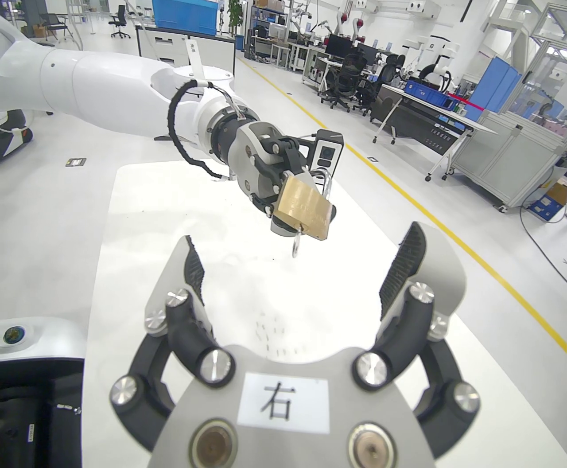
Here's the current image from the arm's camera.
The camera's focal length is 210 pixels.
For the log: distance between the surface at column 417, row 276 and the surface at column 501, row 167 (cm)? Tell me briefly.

Around 345.1 cm.

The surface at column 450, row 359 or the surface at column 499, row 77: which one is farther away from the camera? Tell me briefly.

The surface at column 499, row 77 is more distant.

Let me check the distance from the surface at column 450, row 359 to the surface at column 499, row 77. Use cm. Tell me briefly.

About 554.6 cm, straight-line.

